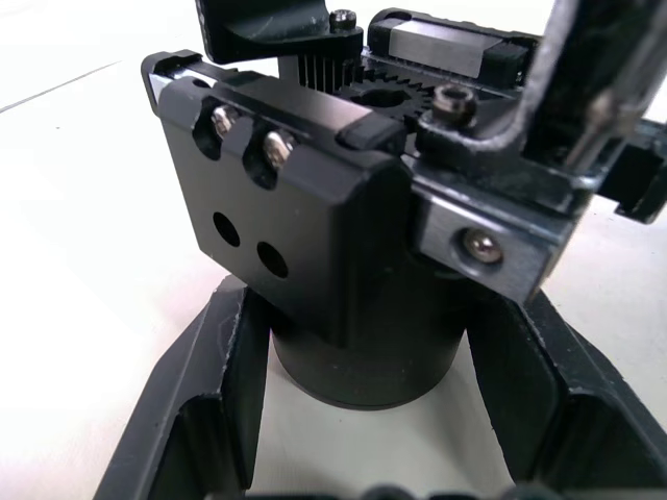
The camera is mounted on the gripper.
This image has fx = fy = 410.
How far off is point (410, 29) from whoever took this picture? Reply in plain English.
Close to 7.2cm.
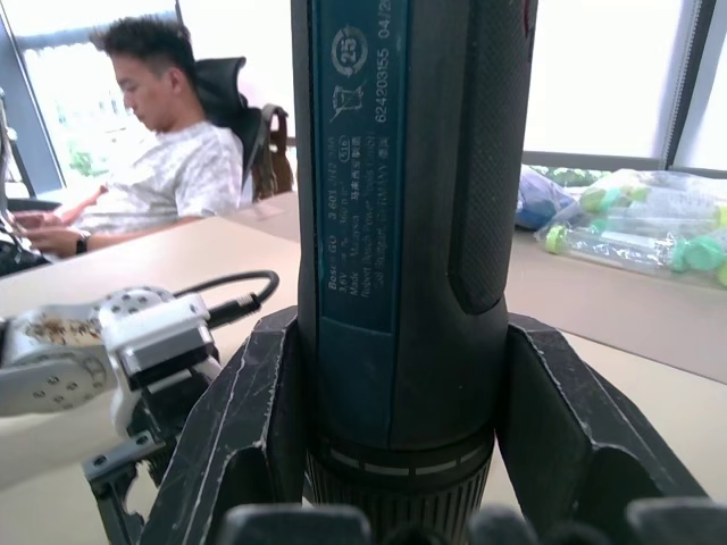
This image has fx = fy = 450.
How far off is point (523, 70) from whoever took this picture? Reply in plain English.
Close to 6.1cm.
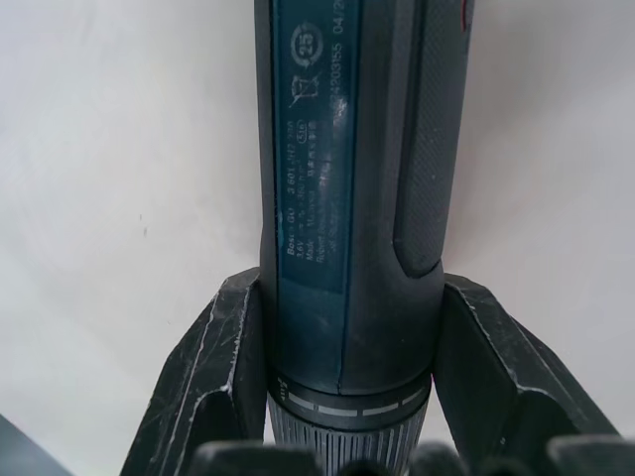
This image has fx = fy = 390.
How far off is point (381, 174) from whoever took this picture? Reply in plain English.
Close to 6.1cm.
